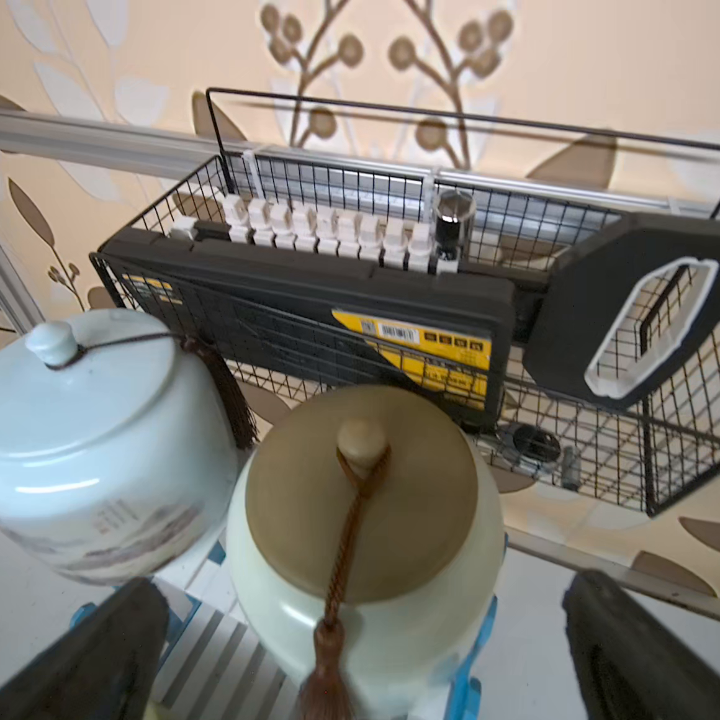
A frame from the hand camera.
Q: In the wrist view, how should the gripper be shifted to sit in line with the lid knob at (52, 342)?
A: 14.6 cm to the left and 0.9 cm up
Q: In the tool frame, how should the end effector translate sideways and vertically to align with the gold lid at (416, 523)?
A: 2.2 cm to the right and 3.7 cm down
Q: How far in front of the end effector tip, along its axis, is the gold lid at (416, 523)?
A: ~5.8 cm
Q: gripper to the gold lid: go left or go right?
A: Right
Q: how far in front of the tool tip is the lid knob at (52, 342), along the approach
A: ~11.6 cm
